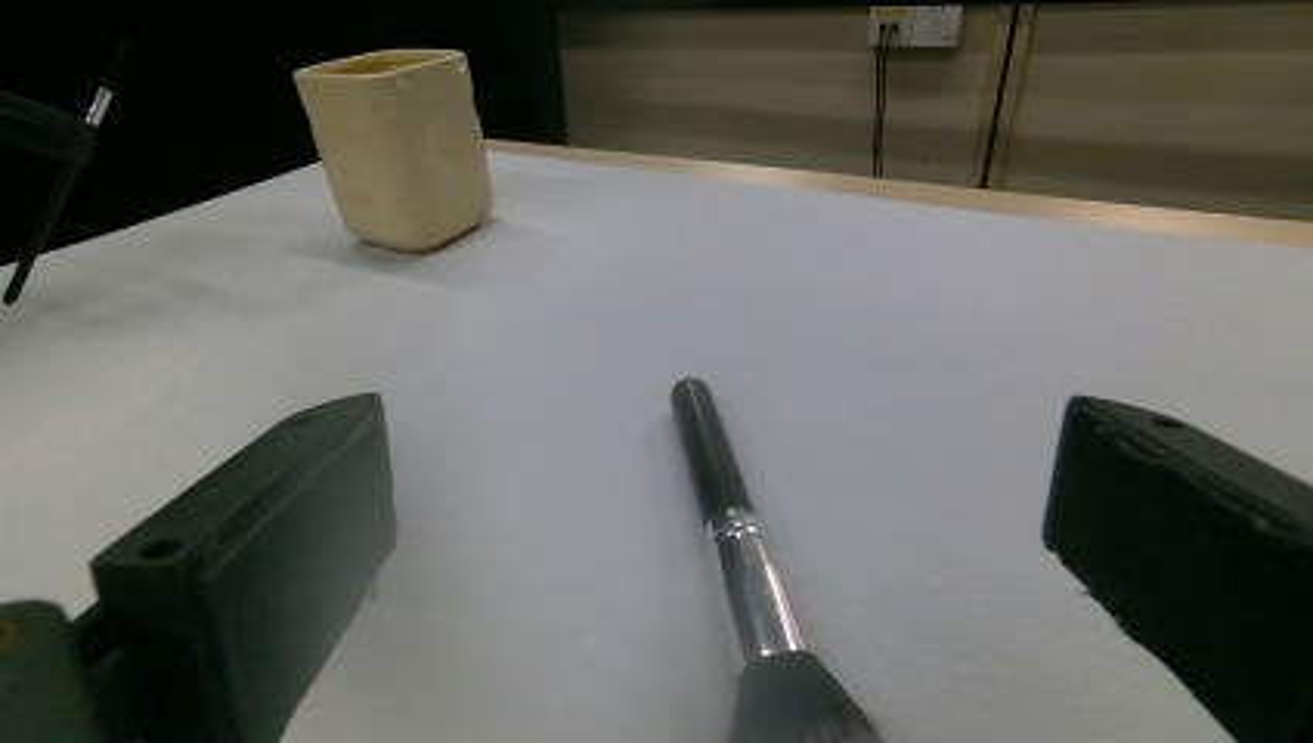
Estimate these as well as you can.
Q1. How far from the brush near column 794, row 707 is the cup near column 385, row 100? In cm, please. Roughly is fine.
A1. 37

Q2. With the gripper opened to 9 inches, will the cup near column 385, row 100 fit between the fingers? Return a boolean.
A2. True

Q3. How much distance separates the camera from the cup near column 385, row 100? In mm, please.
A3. 374

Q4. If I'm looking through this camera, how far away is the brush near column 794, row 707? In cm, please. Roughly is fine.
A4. 14

